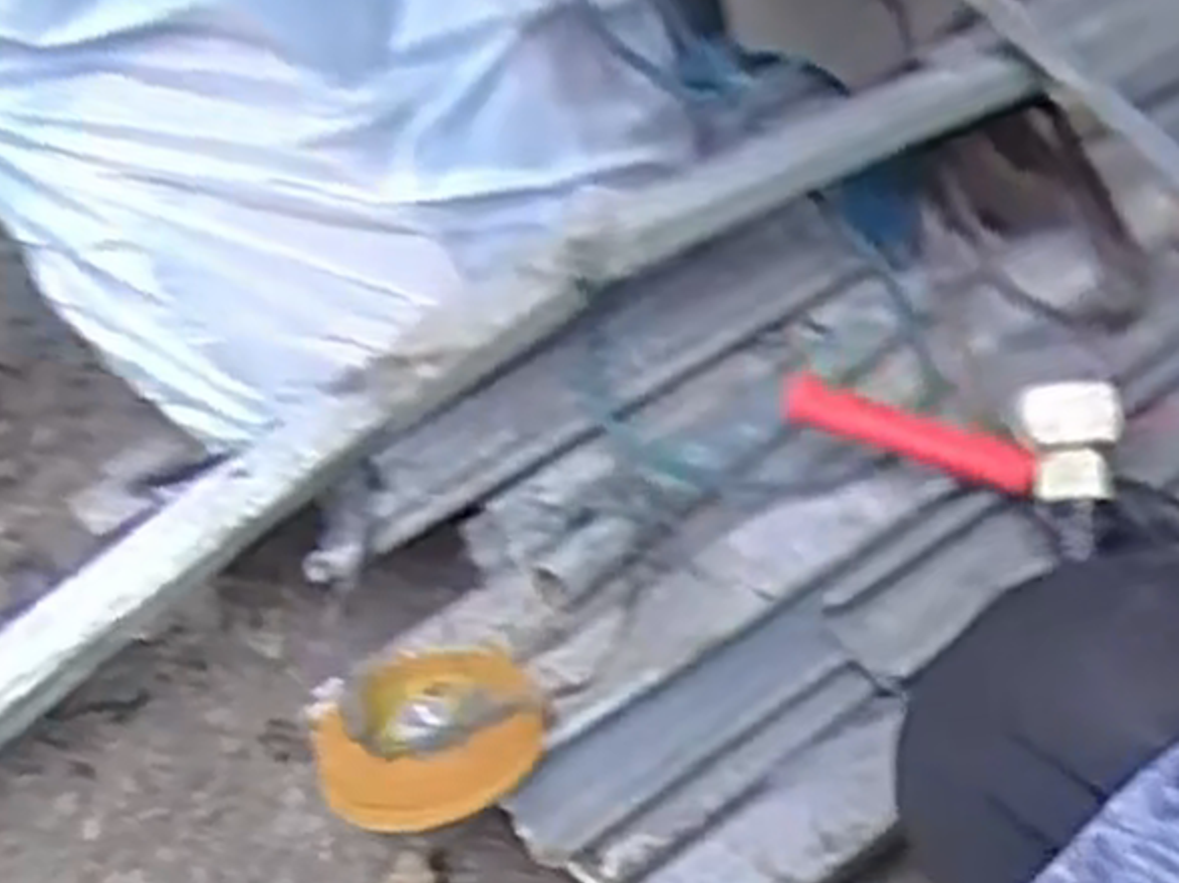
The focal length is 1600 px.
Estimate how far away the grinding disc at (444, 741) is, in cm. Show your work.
Opposite edges: (309, 738), (547, 738)
True size ≈ 11.3 cm
Size in the image = 547 − 309 = 238 px
Distance = focal length × true size ÷ size in the image = 1600 × 11.3 ÷ 238 = 76.0 cm
